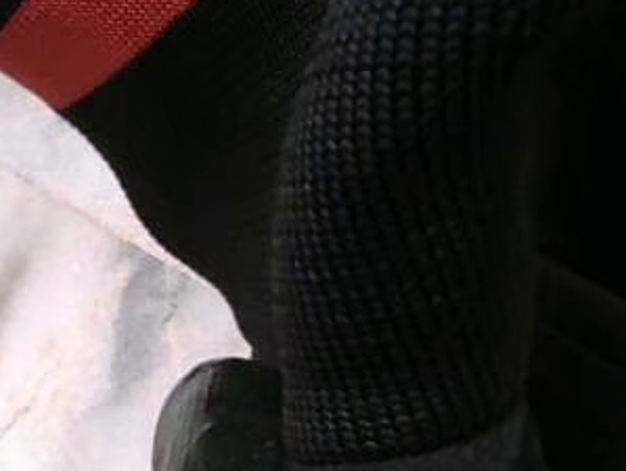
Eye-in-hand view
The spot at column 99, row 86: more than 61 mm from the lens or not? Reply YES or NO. YES
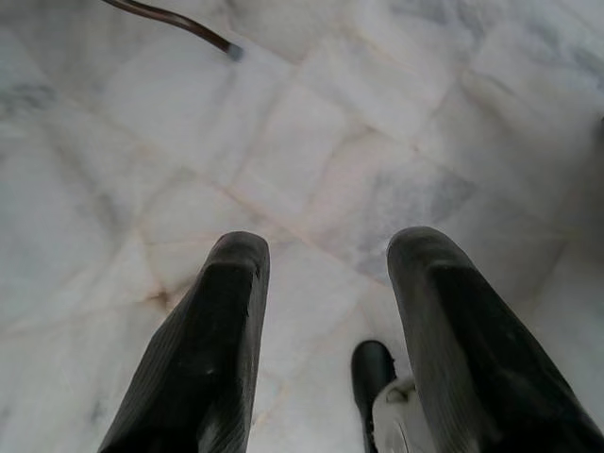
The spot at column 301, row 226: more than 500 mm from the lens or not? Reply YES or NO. YES
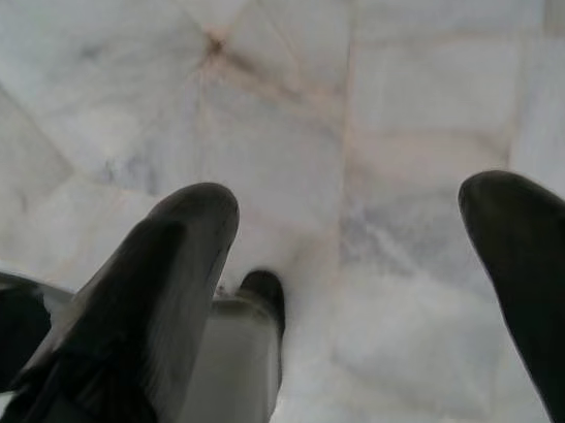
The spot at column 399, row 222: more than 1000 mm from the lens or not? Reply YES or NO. NO
